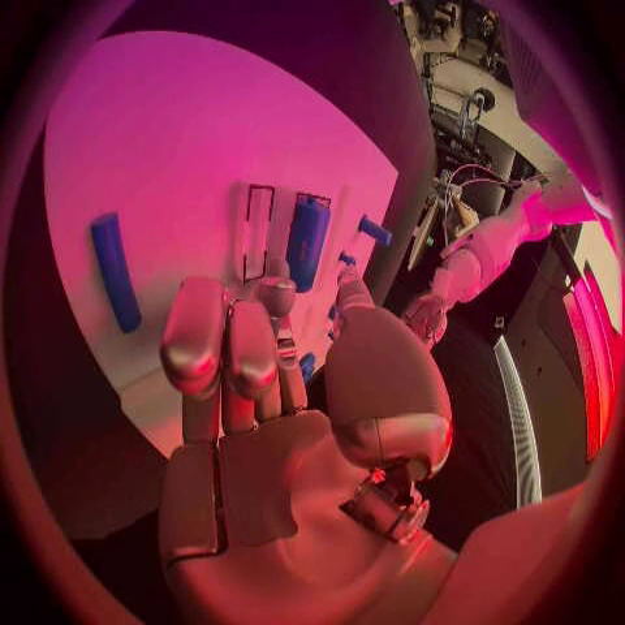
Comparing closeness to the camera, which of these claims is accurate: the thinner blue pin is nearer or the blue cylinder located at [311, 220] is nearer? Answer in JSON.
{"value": "the blue cylinder is nearer"}
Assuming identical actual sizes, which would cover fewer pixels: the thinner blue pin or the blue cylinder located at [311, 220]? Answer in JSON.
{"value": "the thinner blue pin"}
